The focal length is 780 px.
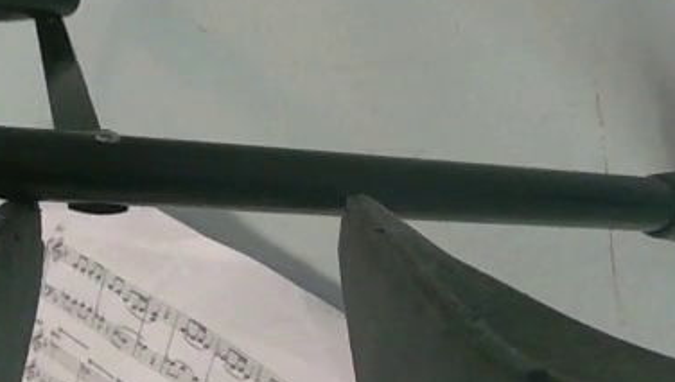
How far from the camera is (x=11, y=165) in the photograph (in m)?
0.120

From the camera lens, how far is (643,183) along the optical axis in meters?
0.190

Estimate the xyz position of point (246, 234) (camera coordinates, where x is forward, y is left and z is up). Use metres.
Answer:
(0.279, 0.033, -0.015)

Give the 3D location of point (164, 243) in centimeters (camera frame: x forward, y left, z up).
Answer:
(28.8, 6.6, -2.0)

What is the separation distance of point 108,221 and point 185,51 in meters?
0.073

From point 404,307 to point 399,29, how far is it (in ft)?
0.501

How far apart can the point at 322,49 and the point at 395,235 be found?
147 mm

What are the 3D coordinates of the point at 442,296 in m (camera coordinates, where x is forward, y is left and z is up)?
(0.099, -0.012, -0.013)

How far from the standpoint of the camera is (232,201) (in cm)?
14.0

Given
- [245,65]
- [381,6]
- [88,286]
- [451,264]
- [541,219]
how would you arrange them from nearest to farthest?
[451,264], [541,219], [381,6], [245,65], [88,286]

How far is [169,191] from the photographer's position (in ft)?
0.439

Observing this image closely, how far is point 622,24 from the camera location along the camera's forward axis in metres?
0.221

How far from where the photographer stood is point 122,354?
306mm

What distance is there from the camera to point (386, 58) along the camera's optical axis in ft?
0.818

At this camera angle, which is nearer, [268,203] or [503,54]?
[268,203]

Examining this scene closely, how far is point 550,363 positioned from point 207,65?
21.8cm

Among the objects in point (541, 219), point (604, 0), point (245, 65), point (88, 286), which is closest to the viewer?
point (541, 219)

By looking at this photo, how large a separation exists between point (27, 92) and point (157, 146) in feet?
0.704

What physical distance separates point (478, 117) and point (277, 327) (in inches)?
3.93

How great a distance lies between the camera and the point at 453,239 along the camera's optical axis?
9.76 inches

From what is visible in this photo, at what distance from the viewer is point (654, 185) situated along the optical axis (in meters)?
0.191

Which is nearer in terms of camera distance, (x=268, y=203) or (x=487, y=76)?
(x=268, y=203)
